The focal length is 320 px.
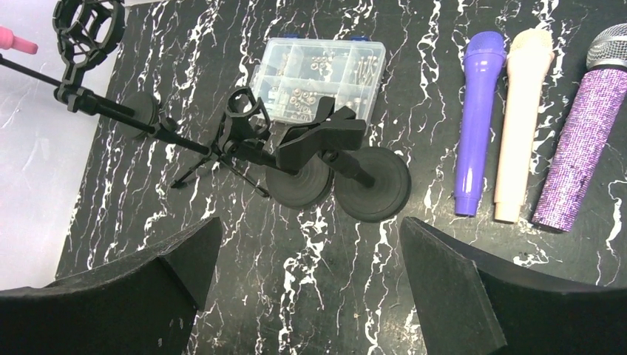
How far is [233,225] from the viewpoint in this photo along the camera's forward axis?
549mm

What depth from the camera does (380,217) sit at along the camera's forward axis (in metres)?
0.442

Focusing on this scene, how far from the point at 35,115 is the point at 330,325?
754 millimetres

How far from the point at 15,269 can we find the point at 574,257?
1.015m

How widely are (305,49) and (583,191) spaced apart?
0.413 metres

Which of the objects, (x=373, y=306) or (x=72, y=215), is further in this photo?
(x=72, y=215)

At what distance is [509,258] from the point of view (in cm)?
38.4

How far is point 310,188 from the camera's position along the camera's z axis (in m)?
0.488

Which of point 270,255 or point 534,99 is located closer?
point 534,99

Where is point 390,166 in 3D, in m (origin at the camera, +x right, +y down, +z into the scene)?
(0.106, -0.020, 0.445)

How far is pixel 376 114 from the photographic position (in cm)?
48.4

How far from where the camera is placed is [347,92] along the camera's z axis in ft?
1.546

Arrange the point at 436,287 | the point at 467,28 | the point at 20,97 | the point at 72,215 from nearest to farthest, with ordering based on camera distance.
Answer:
the point at 436,287
the point at 467,28
the point at 20,97
the point at 72,215

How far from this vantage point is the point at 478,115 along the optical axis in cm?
39.6

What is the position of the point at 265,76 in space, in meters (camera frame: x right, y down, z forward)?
(-0.080, -0.173, 0.531)

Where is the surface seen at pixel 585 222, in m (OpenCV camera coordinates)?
(0.309, 0.048, 0.361)

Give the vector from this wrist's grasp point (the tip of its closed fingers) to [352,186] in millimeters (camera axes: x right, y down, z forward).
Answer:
(57, -11, 311)

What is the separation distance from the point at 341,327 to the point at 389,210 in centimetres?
17.7

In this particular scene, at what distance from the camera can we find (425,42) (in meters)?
0.473

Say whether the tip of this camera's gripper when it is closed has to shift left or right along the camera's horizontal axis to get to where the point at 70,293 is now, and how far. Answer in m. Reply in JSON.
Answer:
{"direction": "left", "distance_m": 0.044}

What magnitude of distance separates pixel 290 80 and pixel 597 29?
411 mm

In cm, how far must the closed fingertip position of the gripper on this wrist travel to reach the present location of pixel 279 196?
36.2

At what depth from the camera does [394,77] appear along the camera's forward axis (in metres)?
0.483

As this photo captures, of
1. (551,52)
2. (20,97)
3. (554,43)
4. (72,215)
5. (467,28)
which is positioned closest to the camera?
(551,52)

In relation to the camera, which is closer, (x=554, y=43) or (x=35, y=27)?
(x=554, y=43)

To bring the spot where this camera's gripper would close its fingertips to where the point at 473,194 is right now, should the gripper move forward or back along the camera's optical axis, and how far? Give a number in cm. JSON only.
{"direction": "forward", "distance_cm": 23.9}

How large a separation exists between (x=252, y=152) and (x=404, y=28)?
314mm
